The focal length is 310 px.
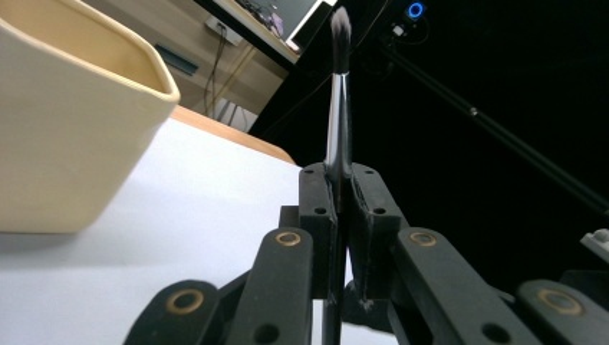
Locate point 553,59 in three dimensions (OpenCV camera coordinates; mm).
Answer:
(872, -391, 1075)

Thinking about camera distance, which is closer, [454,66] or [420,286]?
[420,286]

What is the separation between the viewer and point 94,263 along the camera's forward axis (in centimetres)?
18.3

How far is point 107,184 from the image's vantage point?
0.170 metres

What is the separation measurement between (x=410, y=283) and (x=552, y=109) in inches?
51.20

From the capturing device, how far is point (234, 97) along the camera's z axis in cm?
170.1

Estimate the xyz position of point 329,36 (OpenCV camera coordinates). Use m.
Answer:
(0.113, -0.592, 1.359)

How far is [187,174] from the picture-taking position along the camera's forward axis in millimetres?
324

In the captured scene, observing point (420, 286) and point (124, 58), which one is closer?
point (420, 286)

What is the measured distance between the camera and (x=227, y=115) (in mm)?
1799

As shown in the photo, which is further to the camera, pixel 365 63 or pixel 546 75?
pixel 365 63

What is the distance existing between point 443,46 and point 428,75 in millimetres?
138

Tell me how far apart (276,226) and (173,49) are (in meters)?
1.285

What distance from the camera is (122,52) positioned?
0.639 ft

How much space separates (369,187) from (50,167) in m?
0.150

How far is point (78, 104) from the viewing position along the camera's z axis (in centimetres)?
13.3

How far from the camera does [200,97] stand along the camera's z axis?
1625 millimetres

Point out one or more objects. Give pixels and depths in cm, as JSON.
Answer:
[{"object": "thin brush", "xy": [338, 108], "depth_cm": 9.3}]
